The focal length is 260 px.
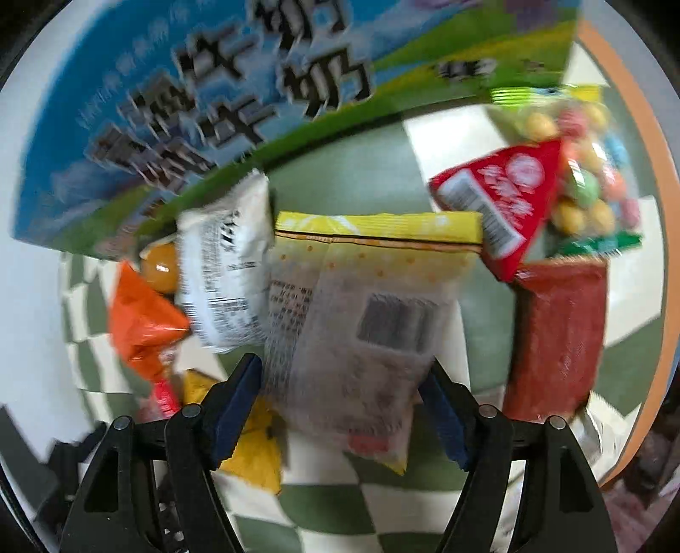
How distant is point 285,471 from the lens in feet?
0.445

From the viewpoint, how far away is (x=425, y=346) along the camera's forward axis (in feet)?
0.308

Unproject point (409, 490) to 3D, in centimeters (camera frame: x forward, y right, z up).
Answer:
(11.0, 4.1, -11.2)

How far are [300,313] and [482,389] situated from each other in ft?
0.282

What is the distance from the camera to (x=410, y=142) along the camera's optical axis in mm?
108

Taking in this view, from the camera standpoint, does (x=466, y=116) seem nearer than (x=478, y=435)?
No

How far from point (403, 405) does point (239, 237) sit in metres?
0.102

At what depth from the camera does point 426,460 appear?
108mm

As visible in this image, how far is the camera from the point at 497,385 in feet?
0.300

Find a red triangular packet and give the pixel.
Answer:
[506, 200]

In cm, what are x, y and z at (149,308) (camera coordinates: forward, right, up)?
(13.5, -11.8, -1.3)

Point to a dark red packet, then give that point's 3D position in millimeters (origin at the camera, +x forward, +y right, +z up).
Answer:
(557, 332), at (82, 95, -19)

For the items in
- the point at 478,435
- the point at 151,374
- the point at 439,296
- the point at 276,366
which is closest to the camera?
the point at 478,435

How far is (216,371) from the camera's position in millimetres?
142

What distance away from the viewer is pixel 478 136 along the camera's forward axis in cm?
9.8

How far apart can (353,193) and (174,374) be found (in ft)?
0.543

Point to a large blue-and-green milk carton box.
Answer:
(204, 111)

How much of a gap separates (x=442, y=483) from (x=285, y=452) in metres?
0.092

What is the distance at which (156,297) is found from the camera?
0.458 ft

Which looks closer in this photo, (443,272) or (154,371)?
(443,272)
